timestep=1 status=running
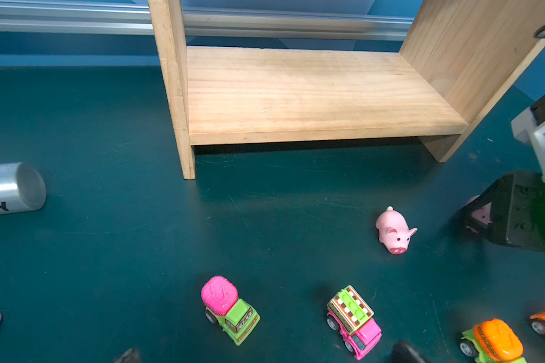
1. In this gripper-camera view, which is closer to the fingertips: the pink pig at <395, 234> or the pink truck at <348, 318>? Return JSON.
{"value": "pink truck"}
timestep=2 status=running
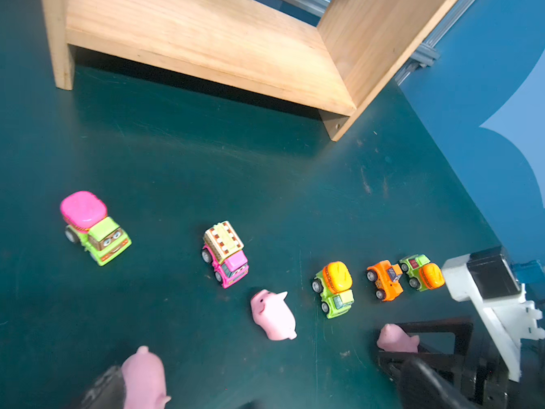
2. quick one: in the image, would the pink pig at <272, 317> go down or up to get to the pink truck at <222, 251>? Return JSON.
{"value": "up"}
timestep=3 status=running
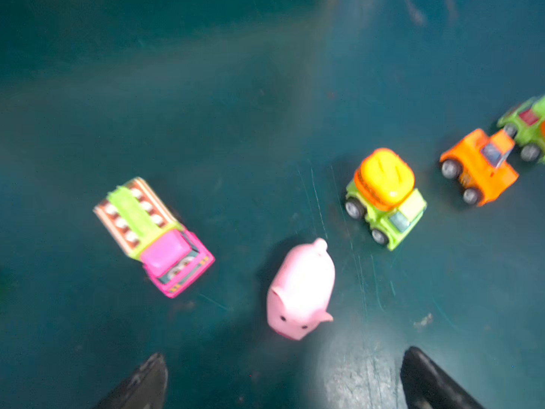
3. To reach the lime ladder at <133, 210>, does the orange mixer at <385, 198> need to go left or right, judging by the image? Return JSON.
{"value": "left"}
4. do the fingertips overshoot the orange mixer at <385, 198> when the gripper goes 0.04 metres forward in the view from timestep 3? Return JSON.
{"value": false}
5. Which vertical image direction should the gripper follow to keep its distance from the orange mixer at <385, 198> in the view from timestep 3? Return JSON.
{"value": "down"}
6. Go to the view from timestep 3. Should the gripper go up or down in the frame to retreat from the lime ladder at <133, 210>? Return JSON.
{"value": "down"}
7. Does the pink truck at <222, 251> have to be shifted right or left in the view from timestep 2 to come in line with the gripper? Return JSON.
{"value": "right"}
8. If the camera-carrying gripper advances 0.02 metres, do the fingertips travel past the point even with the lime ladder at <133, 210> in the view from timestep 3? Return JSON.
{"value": false}
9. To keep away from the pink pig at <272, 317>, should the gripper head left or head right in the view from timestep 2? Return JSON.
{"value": "left"}
